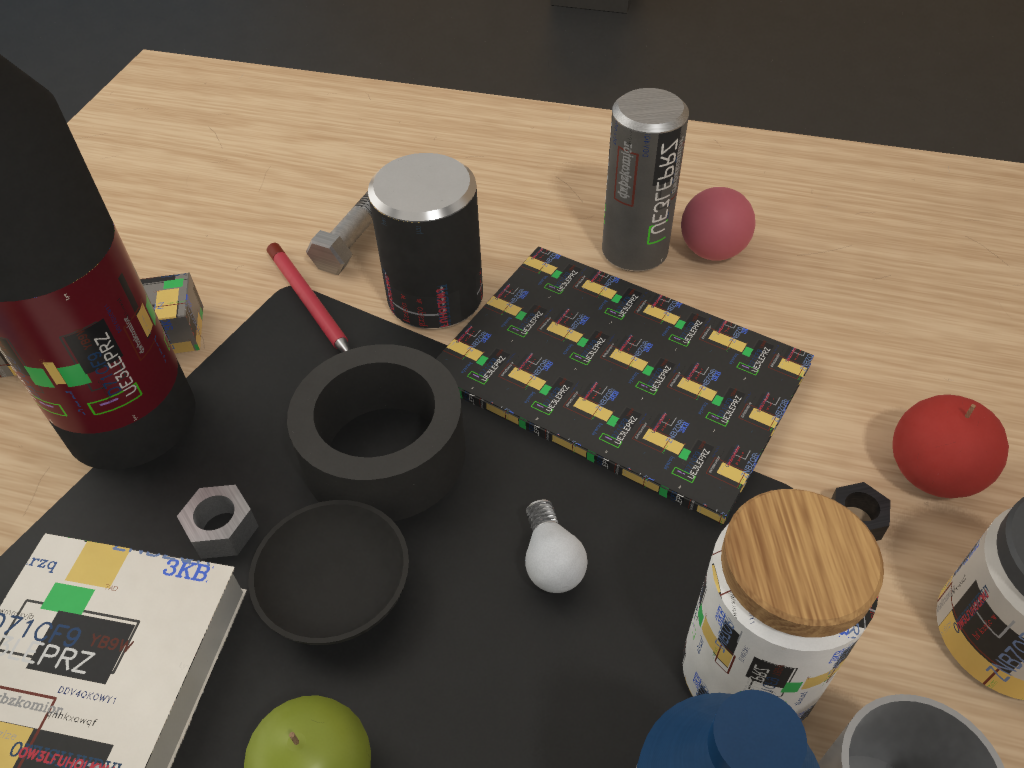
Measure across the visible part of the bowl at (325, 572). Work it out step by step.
Actual span: about 9.0 cm
Opposite edges: (249, 572), (407, 572)
Apparent span = 407 - 249 = 158 px
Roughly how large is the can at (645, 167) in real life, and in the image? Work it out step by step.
Actual span: about 13.8 cm
Opposite edges: (636, 271), (652, 88)
Apparent span = sqrt((652 - 636)^2 + (271 - 88)^2) = 184 px
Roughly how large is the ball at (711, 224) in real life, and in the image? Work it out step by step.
Actual span: about 5.5 cm
Opposite edges: (681, 224), (755, 224)
Apparent span = 755 - 681 = 74 px
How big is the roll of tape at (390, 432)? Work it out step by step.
Actual span: about 10.4 cm
Opposite edges: (292, 443), (462, 424)
Apparent span = sqrt((462 - 292)^2 + (443 - 424)^2) = 171 px
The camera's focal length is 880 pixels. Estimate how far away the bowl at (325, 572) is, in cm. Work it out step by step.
Depth = focal length * actual span / apparent span = 880 * 9.0 / 158 = 50.1 cm
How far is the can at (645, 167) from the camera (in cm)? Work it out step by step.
Depth = focal length * actual span / apparent span = 880 * 13.8 / 184 = 66.0 cm
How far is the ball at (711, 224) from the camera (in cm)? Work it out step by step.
Depth = focal length * actual span / apparent span = 880 * 5.5 / 74 = 65.4 cm
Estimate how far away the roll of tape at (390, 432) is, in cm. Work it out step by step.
Depth = focal length * actual span / apparent span = 880 * 10.4 / 171 = 53.5 cm
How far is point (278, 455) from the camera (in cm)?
58.5
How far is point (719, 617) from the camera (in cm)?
39.9
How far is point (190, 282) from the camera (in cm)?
65.0
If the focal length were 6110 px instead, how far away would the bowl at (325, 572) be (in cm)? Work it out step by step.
Depth = focal length * actual span / apparent span = 6110 * 9.0 / 158 = 348.0 cm
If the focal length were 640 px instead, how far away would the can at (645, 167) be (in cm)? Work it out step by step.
Depth = focal length * actual span / apparent span = 640 * 13.8 / 184 = 48.0 cm
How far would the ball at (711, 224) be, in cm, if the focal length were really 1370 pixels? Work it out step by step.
Depth = focal length * actual span / apparent span = 1370 * 5.5 / 74 = 101.8 cm
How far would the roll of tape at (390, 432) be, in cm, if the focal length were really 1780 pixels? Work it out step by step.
Depth = focal length * actual span / apparent span = 1780 * 10.4 / 171 = 108.3 cm
